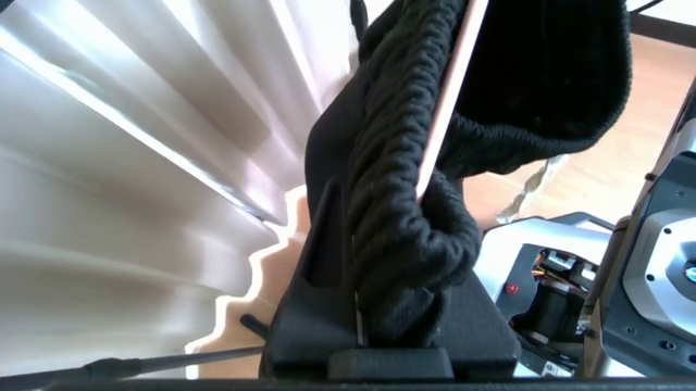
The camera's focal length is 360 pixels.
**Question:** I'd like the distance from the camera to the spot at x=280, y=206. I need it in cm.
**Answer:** I'd estimate 134.1 centimeters.

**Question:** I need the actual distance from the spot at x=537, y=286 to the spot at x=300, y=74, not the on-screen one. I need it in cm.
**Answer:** About 92.3 centimeters, straight-line.

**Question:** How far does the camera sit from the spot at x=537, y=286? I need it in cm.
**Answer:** About 100.5 centimeters from the camera.

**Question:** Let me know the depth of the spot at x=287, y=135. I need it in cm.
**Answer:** Maybe 124.1 centimeters.

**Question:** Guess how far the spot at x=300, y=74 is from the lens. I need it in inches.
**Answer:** Estimated at 40.9 inches.

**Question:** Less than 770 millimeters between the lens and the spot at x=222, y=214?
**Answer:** nope

